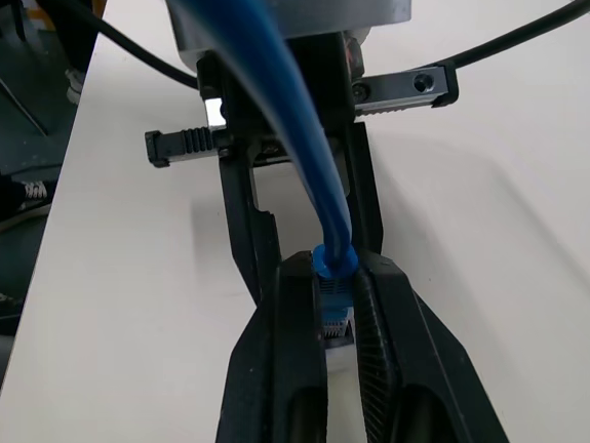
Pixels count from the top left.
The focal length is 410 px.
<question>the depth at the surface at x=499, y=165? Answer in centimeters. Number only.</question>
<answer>20.4</answer>
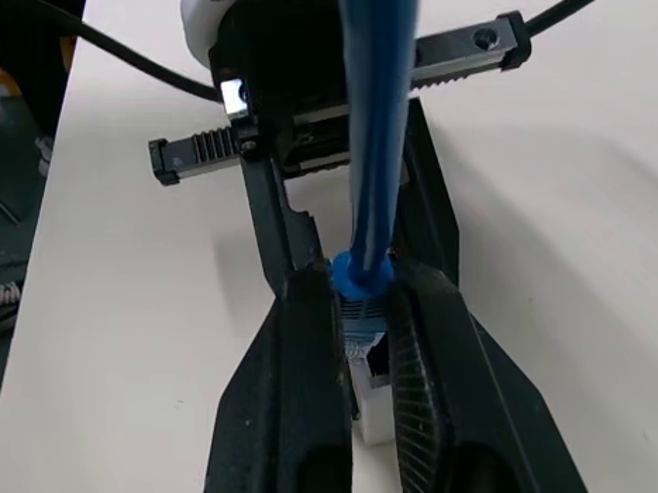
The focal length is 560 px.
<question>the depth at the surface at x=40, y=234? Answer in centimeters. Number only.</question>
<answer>21.0</answer>
